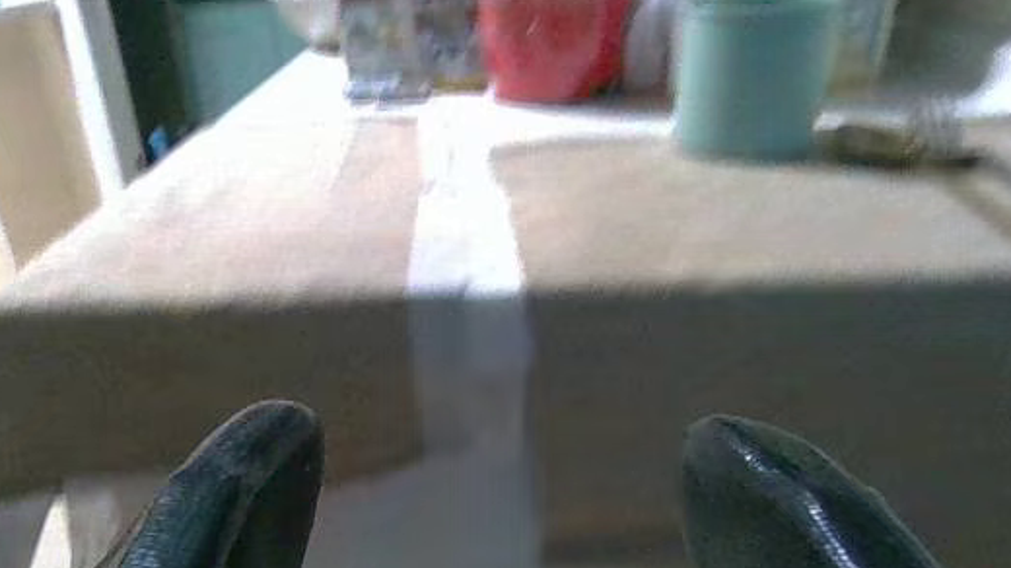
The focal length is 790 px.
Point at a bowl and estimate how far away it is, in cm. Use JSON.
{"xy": [553, 32], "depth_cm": 53.3}
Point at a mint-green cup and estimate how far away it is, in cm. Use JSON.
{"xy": [755, 74], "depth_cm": 39.0}
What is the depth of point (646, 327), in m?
0.291
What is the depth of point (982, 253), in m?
0.296
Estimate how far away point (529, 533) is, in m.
0.367
